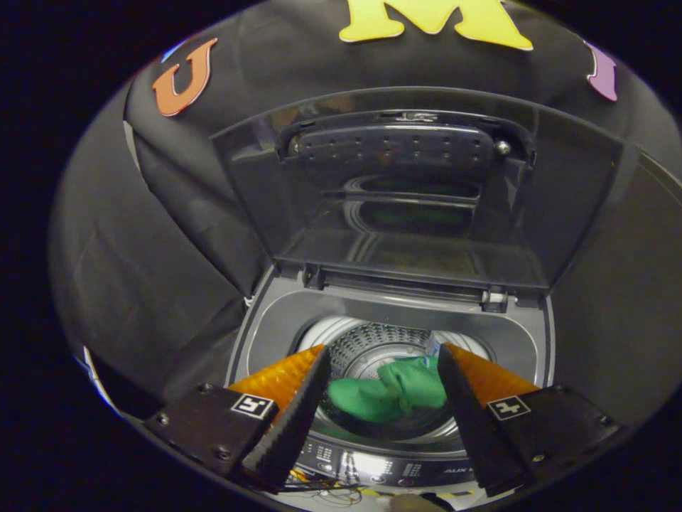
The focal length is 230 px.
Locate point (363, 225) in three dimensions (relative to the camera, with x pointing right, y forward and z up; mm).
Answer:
(20, 207, 32)

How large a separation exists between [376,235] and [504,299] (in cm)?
14.9

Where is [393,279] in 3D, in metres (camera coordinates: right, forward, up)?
(0.055, 0.237, -0.029)

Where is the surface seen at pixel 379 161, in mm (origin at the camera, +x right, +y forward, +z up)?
(25, 154, 80)

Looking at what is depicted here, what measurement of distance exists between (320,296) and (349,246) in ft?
0.230

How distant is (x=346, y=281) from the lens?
0.827 feet

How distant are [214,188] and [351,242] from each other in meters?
0.618

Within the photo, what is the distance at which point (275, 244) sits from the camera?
27.0 centimetres

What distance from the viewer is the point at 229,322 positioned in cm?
97.8

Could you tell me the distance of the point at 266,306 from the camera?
0.812ft

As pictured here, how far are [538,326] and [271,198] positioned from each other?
308 mm

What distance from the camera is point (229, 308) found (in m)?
0.958

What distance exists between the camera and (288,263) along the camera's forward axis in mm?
280

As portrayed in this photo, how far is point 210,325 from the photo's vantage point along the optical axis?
894 mm

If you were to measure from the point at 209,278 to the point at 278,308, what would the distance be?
2.512ft

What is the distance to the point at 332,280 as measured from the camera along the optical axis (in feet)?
0.849

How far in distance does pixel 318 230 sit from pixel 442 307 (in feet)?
0.493

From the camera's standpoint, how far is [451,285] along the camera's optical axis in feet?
0.692
